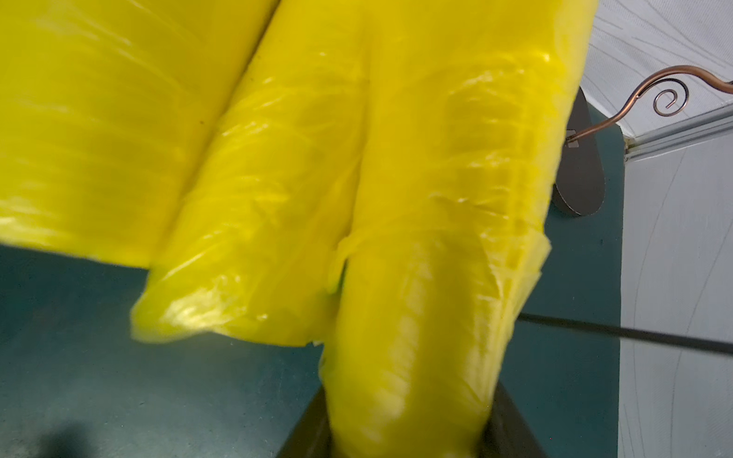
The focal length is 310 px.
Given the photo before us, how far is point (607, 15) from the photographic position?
36.7 centimetres

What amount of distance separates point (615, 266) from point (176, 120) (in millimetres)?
612

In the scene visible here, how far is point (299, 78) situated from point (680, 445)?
59.7 cm

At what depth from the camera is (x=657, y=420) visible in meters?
0.408

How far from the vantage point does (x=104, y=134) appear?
0.264ft

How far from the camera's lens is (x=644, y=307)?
458 millimetres

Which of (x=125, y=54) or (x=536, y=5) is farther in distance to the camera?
(x=125, y=54)

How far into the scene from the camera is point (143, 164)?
0.086 m

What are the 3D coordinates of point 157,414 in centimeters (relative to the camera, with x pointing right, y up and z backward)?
(-15.3, -12.7, -26.1)

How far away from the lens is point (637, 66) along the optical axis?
407 millimetres

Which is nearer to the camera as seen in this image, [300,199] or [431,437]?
[431,437]

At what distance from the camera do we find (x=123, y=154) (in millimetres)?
83

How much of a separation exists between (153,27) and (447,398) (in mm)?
108

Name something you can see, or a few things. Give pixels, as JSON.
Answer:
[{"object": "yellow roll", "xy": [423, 221]}]

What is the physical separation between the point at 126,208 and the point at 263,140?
1.43 inches

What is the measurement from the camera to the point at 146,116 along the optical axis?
85mm

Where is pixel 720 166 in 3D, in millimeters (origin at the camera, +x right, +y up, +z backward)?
(542, 88, -419)

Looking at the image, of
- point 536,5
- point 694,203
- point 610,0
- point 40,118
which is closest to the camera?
point 536,5
